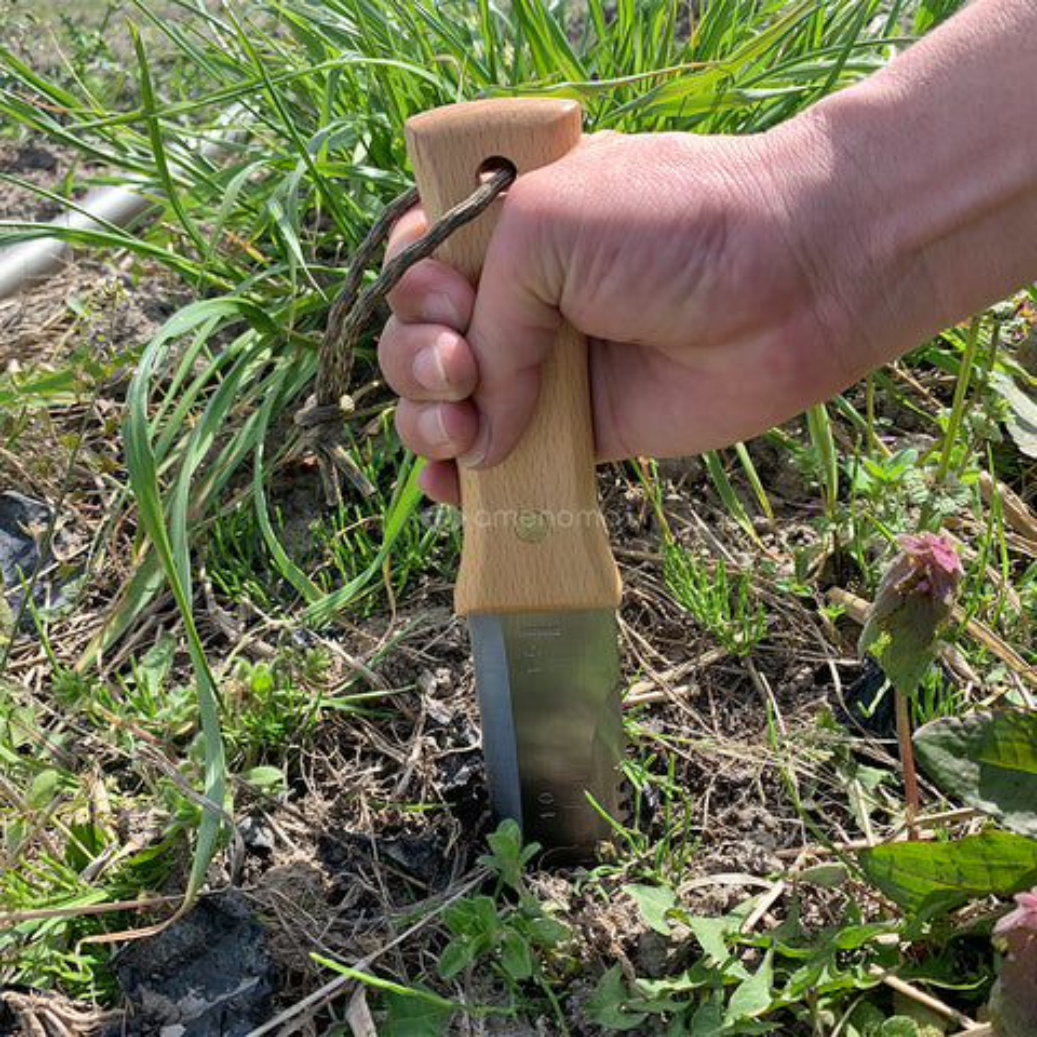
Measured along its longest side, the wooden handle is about fifteen centimetres.
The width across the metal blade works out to four centimetres.
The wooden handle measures four centimetres across.
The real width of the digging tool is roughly four centimetres.
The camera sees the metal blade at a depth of fifty-three centimetres.
